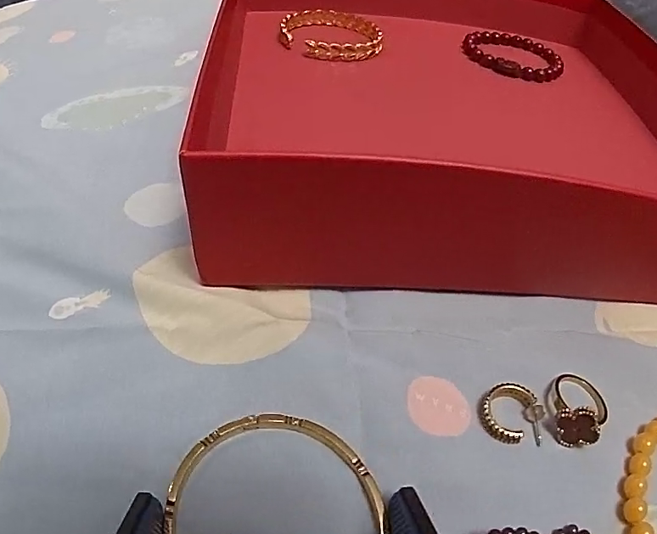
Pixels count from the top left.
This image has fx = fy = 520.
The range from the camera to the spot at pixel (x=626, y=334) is 16.2 cm.
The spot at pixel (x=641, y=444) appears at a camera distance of 13.2 cm.
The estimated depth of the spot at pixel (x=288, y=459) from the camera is 12.5 cm.
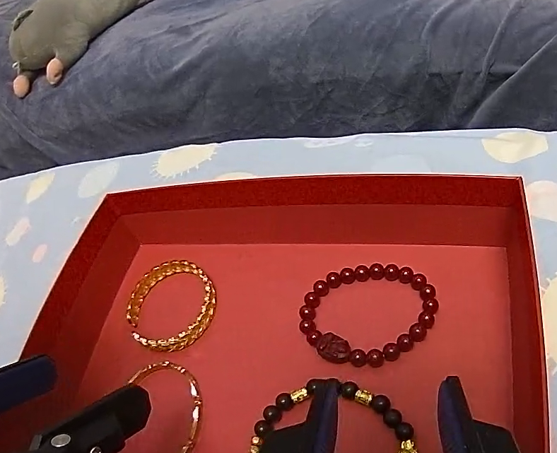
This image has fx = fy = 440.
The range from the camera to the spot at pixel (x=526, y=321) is 14.6 cm.
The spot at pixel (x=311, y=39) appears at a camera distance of 67.2 cm.
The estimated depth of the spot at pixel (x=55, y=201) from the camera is 39.3 cm.
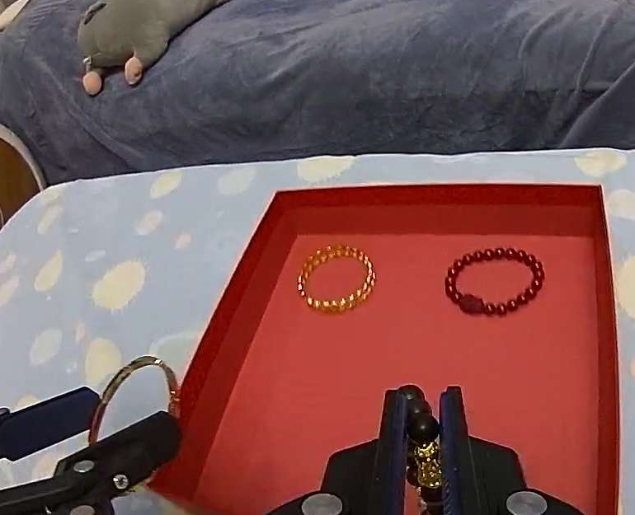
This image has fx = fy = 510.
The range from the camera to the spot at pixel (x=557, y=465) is 23.4 cm.
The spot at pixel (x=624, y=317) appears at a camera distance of 27.9 cm.
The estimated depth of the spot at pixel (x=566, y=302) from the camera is 30.1 cm.
